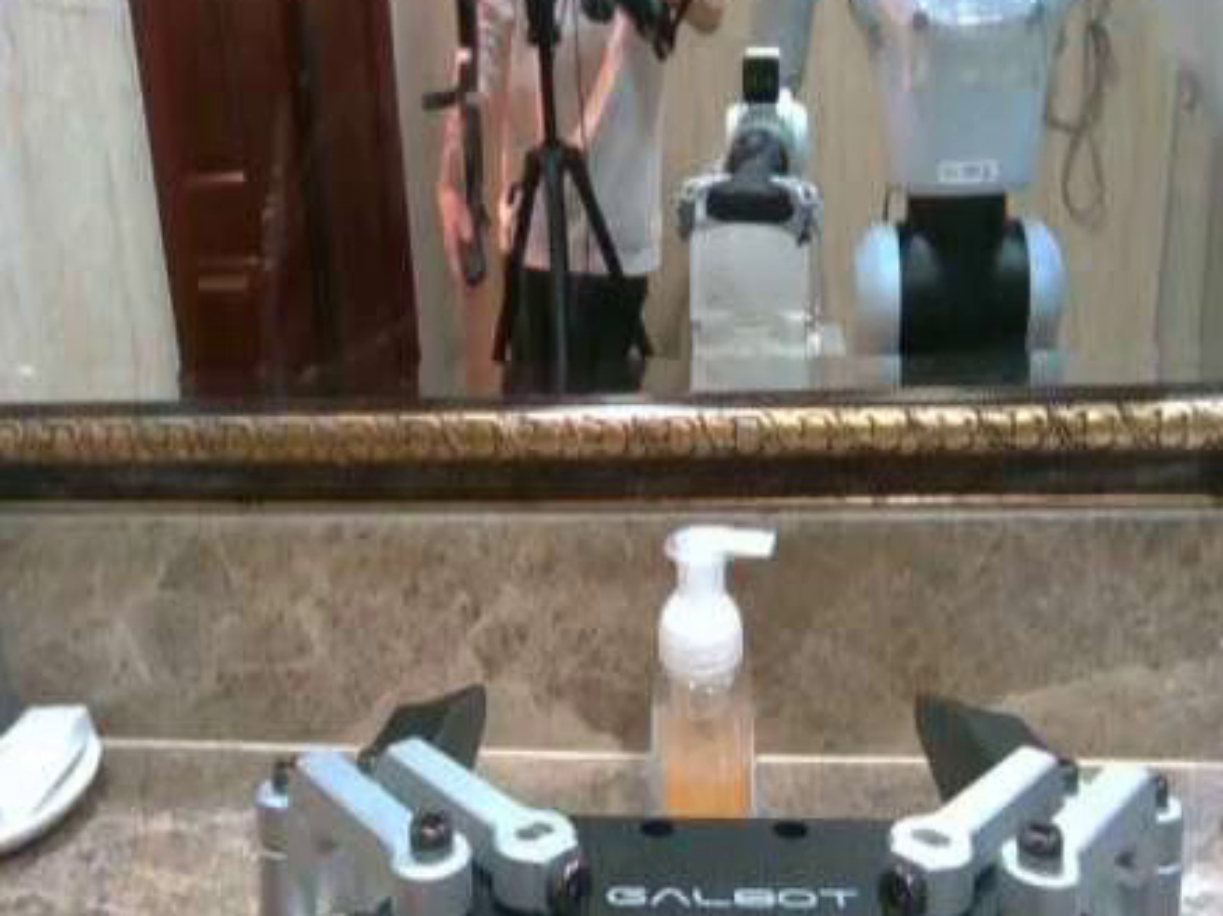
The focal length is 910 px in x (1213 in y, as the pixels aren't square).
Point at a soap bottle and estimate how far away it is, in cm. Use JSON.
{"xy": [705, 724], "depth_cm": 44.1}
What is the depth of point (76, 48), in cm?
101.7
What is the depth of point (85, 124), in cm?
103.1
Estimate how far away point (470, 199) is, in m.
1.59
